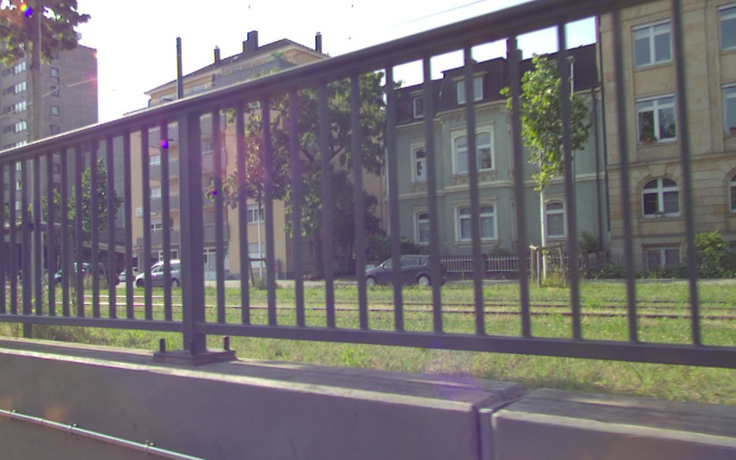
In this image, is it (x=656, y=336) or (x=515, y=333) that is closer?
(x=656, y=336)

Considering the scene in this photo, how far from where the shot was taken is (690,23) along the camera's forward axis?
64.0 inches

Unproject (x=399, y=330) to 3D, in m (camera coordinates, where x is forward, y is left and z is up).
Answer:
(6.48, -0.28, -0.95)

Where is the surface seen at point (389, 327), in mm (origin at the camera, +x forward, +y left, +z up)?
(6770, -193, -963)

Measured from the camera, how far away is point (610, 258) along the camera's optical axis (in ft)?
107

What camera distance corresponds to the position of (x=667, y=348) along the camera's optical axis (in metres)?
4.68

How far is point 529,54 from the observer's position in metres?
1.83

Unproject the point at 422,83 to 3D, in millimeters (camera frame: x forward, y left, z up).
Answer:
(1916, -145, 402)

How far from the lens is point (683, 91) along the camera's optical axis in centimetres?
3420

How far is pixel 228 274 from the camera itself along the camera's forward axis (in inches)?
1897

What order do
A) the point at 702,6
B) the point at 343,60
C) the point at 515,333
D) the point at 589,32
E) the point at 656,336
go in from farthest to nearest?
1. the point at 515,333
2. the point at 656,336
3. the point at 343,60
4. the point at 589,32
5. the point at 702,6

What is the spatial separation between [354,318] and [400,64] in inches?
253

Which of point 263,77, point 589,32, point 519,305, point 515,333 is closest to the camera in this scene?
point 589,32

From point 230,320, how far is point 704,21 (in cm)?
756

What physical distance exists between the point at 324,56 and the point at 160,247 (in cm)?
91

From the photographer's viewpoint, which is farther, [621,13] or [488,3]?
[488,3]

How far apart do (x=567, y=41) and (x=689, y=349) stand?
3547mm

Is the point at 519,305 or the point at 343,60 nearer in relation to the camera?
the point at 343,60

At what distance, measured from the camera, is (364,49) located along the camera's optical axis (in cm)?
209

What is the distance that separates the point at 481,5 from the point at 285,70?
621 millimetres

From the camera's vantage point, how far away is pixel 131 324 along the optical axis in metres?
7.29

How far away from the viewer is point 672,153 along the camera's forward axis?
3435 cm

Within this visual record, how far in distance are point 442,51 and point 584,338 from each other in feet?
13.7
